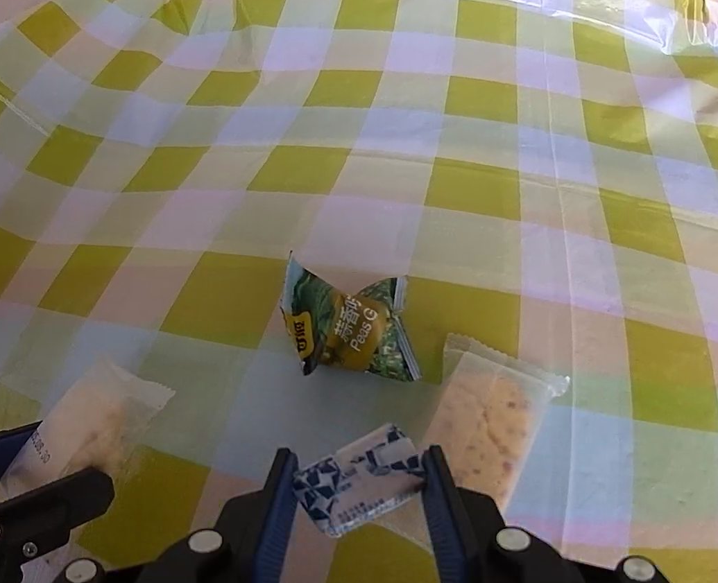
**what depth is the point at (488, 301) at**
Approximately 196 mm.

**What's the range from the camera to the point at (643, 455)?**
Somewhere near 140 mm.

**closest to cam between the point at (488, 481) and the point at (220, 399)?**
the point at (488, 481)

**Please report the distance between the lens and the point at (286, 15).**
About 362 mm from the camera.

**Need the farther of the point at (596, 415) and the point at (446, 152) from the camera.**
The point at (446, 152) is further away.

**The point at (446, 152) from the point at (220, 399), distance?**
It comes to 211 mm.

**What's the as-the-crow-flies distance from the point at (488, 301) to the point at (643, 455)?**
Around 101 mm, point to point.

